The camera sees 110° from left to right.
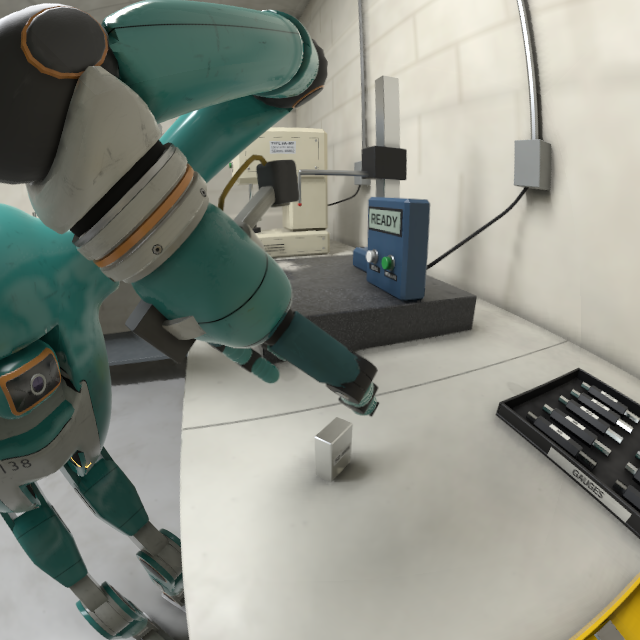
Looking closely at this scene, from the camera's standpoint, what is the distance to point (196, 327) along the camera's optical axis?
135 mm

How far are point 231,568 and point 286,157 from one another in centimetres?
124.9

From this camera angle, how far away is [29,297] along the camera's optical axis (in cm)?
26.0

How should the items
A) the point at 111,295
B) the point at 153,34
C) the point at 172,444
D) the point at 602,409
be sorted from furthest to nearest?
the point at 111,295, the point at 172,444, the point at 602,409, the point at 153,34

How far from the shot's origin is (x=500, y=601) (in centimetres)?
14.9

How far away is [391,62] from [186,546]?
4.575ft

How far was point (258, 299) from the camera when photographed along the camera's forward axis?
0.13 meters

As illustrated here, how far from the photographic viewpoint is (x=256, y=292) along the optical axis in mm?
127

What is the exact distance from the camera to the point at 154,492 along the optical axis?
118.2 centimetres

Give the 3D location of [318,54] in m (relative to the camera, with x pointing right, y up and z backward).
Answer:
(-0.002, 0.271, -0.263)

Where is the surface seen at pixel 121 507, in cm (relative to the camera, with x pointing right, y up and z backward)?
(-40.8, -38.5, -52.1)

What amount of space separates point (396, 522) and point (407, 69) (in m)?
1.22

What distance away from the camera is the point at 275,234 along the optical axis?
1.24m

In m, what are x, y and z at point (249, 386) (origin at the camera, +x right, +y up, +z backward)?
(-0.095, -0.089, -0.434)

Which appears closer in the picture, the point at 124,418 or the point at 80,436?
the point at 80,436

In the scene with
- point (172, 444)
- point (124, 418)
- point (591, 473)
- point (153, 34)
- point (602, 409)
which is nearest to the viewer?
point (153, 34)

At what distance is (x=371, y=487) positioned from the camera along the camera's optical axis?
272 millimetres

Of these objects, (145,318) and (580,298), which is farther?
(580,298)

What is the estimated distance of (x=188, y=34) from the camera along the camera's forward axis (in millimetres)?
98

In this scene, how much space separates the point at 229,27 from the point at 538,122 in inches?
27.16

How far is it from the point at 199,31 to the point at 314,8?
7.696ft

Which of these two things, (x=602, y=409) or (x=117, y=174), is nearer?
(x=117, y=174)
